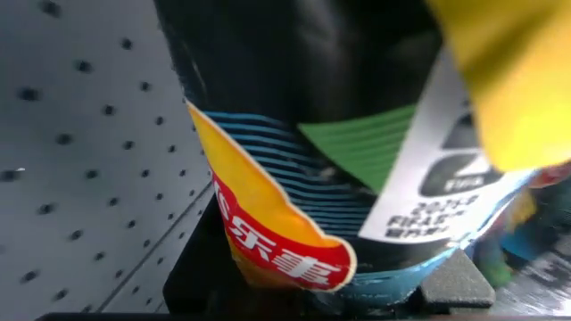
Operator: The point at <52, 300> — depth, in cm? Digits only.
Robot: 15.3
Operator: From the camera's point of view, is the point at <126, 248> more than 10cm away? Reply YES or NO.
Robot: YES.
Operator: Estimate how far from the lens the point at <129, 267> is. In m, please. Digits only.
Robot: 0.196
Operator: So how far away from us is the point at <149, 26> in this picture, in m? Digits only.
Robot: 0.153
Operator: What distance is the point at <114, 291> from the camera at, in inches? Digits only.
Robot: 7.5
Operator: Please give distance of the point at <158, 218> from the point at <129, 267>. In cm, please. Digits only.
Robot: 3.5
